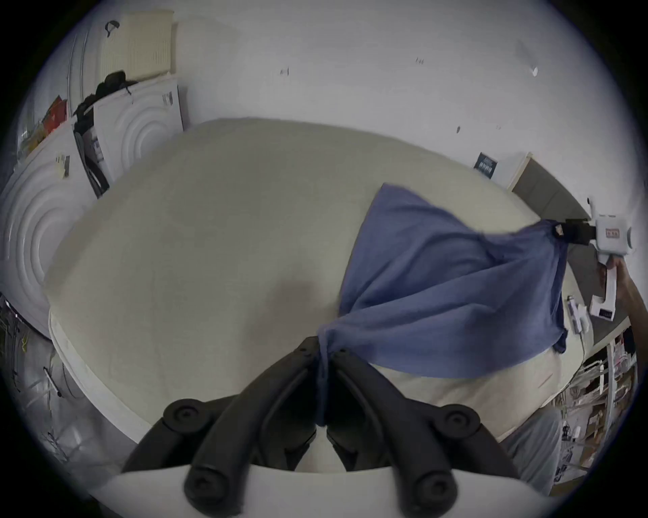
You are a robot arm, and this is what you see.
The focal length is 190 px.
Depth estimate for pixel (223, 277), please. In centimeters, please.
roughly 25.5 cm
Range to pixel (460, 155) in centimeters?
roughly 84.2 cm
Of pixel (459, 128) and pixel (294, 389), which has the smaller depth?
pixel (294, 389)
